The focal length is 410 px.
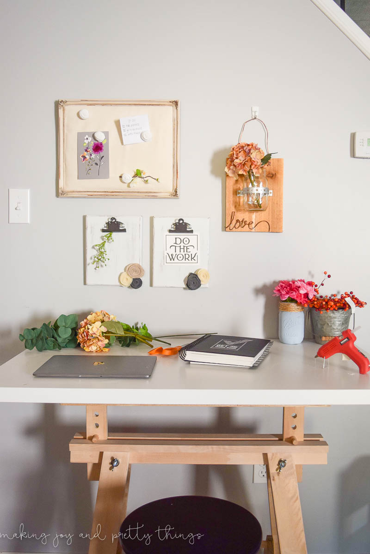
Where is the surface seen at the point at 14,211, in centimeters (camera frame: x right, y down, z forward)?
(-59, -23, 142)

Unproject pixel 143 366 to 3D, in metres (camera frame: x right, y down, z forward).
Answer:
(-0.11, 0.24, 1.08)

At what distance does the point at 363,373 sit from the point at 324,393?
173 mm

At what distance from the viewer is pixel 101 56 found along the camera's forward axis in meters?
1.38

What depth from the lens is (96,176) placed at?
1.40m

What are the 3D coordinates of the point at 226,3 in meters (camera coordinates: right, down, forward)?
(0.14, -0.91, 1.37)

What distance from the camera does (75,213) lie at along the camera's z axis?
142 centimetres

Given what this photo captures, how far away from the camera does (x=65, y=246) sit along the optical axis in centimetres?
143

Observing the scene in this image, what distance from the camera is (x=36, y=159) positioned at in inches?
55.6

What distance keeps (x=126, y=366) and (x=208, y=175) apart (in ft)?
2.32

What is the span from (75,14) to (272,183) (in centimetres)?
87

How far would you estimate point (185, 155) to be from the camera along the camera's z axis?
55.1 inches

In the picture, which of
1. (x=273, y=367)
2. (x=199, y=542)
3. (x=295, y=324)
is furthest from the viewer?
(x=295, y=324)

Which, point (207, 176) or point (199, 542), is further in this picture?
point (207, 176)

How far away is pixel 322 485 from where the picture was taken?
4.91ft

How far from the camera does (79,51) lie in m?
1.38

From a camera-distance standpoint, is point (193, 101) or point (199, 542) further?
point (193, 101)

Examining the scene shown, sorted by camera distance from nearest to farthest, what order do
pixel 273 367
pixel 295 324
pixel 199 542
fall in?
pixel 199 542, pixel 273 367, pixel 295 324

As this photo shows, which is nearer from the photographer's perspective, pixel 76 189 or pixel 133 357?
pixel 133 357

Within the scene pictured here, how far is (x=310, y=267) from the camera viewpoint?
1.43 metres

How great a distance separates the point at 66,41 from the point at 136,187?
54 centimetres

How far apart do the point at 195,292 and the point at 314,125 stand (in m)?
0.70

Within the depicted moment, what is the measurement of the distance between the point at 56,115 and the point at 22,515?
1437mm
